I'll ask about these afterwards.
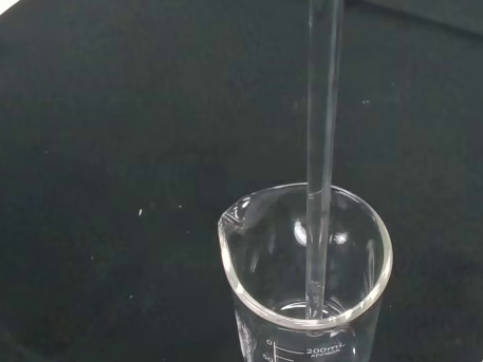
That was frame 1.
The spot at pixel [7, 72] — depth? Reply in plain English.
The spot at pixel [7, 72] sits about 0.492m away.
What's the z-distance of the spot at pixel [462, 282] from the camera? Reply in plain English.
0.351m or so.
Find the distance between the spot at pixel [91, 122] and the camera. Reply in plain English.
Looks like 0.451m.
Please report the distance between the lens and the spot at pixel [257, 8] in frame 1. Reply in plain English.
Somewhere near 0.519m.
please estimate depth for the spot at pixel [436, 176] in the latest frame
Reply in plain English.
Approximately 0.398m.
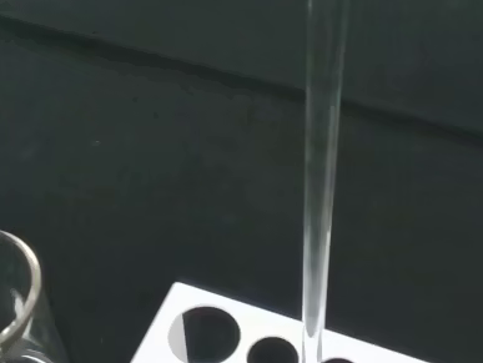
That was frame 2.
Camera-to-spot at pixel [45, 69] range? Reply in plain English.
I'd estimate 0.582m.
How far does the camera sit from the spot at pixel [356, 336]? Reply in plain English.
The depth is 0.421m.
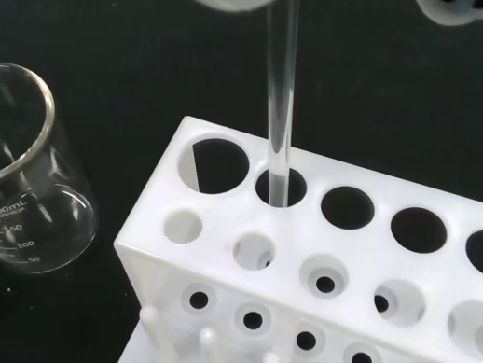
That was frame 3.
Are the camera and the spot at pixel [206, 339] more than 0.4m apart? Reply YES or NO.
NO
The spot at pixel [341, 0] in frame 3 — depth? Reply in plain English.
The camera is 0.428m from the spot at pixel [341, 0] in frame 3.
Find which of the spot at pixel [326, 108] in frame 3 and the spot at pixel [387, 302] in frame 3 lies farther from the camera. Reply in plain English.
The spot at pixel [326, 108] in frame 3 is the more distant one.
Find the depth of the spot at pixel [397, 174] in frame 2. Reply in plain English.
It's about 0.503m away.
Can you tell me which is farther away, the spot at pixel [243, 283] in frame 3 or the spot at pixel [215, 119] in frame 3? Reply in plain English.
The spot at pixel [215, 119] in frame 3 is more distant.
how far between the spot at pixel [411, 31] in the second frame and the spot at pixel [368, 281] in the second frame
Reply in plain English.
0.251m or so.
